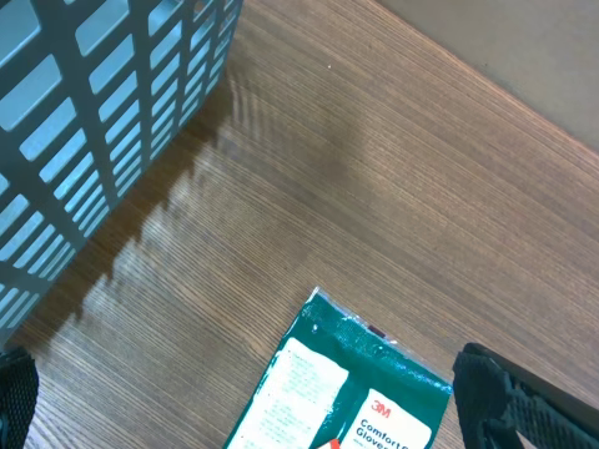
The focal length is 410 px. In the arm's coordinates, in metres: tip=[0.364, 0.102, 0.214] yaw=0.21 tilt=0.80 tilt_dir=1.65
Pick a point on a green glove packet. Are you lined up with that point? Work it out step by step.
Green glove packet: pixel (345, 394)
Spot straight below the gripper: (208, 365)
Offset right in the picture ≈ 0.102 m
Offset up in the picture ≈ -0.021 m
Picture right, in the arm's axes = (cos(yaw), sin(yaw)) = (cos(0.21), sin(0.21)) = (0.978, 0.208)
Picture up, in the arm's axes = (-sin(yaw), cos(yaw)) = (-0.208, 0.978)
Move = offset right × picture right + offset up × picture up = 0.102 × (0.978, 0.208) + (-0.021) × (-0.208, 0.978) = (0.104, 0.001) m
Goal = tip + move = (0.364, 0.102) + (0.104, 0.001) = (0.468, 0.103) m
Distance to move = √(0.104² + 0.001²) = 0.104 m
Lined up (within 0.02 m)? 0.104 ≥ 0.02, so no
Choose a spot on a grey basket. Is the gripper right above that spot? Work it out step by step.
Grey basket: pixel (24, 99)
Spot straight below the gripper: (208, 365)
Offset right in the picture ≈ -0.069 m
Offset up in the picture ≈ 0.079 m
Picture right, in the arm's axes = (cos(yaw), sin(yaw)) = (cos(0.21), sin(0.21)) = (0.978, 0.208)
Picture up, in the arm's axes = (-sin(yaw), cos(yaw)) = (-0.208, 0.978)
Move = offset right × picture right + offset up × picture up = -0.069 × (0.978, 0.208) + 0.079 × (-0.208, 0.978) = (-0.084, 0.063) m
Goal = tip + move = (0.364, 0.102) + (-0.084, 0.063) = (0.280, 0.165) m
Distance to move = √((-0.084)² + 0.063²) = 0.105 m
Lined up (within 0.02 m)? 0.105 ≥ 0.02, so no
